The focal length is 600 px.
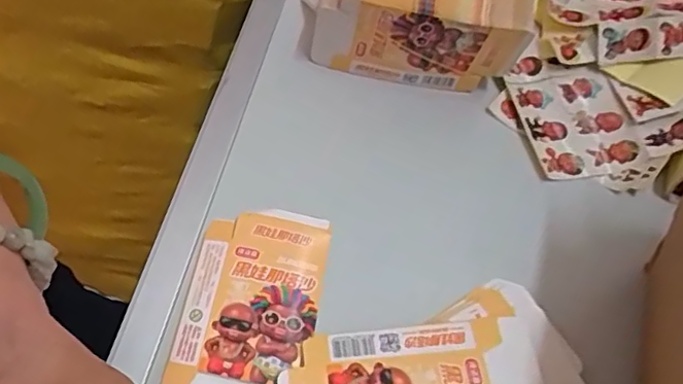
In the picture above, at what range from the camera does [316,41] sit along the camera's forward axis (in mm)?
487

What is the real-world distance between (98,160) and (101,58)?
0.549 feet

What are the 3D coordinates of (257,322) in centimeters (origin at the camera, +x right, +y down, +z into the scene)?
(-5.3, 8.1, 36.8)

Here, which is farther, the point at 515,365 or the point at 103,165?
the point at 103,165

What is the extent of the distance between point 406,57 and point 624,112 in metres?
0.169

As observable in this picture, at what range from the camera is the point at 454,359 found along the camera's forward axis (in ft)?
1.177

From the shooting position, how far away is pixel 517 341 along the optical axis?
0.369 metres

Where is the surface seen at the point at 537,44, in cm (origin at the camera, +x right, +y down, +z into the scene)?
(15.5, -11.9, 52.4)

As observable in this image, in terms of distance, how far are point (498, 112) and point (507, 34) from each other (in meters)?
0.078

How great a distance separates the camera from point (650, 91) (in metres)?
0.492

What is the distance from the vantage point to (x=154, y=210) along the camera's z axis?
0.850 meters

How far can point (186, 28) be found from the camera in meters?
0.649

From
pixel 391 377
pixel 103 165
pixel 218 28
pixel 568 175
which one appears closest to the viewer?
pixel 391 377

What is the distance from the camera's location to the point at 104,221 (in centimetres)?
87.1

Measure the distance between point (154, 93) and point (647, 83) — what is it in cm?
50.6

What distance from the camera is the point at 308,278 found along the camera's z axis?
0.391m

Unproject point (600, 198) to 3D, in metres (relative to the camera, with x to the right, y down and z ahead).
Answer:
(0.183, 0.005, 0.469)

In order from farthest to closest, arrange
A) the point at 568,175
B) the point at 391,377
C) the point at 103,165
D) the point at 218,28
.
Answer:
the point at 103,165 → the point at 218,28 → the point at 568,175 → the point at 391,377

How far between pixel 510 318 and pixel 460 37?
19.6 centimetres

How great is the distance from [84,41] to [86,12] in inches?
1.57

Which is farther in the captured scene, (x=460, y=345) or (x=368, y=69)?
(x=368, y=69)

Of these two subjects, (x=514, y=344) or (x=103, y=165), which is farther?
(x=103, y=165)

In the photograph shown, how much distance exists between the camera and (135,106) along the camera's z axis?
28.97 inches
